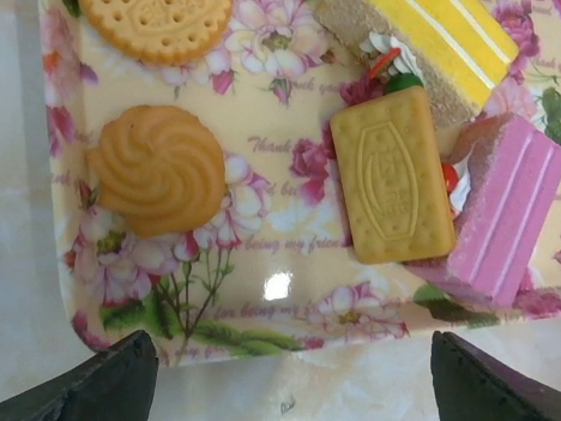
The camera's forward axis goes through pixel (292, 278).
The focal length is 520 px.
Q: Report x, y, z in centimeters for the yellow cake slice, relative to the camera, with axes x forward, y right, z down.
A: (17.2, 4.9, -8.6)
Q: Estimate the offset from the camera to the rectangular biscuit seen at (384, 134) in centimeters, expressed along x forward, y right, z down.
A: (17.4, 3.1, -4.8)
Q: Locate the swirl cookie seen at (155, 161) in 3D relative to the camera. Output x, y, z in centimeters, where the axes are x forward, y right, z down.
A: (15.4, -4.1, -3.5)
